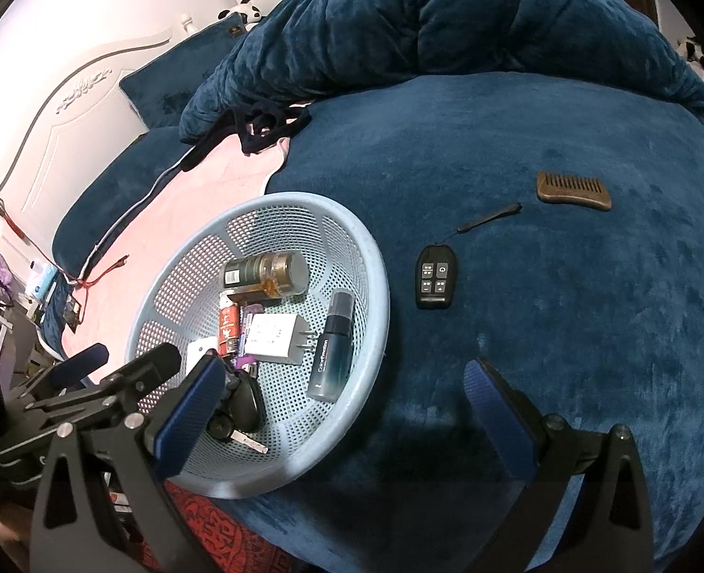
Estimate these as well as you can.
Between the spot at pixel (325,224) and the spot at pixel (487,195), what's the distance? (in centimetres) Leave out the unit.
17.8

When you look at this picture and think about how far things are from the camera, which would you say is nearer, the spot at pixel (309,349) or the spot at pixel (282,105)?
spot at pixel (309,349)

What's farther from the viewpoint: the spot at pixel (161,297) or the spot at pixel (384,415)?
spot at pixel (161,297)

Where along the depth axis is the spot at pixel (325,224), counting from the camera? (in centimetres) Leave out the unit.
24.0

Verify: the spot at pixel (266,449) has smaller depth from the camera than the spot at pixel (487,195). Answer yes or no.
Yes

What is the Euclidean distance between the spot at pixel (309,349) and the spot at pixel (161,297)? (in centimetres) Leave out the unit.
17.7

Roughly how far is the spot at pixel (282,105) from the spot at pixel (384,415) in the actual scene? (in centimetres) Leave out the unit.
73.9

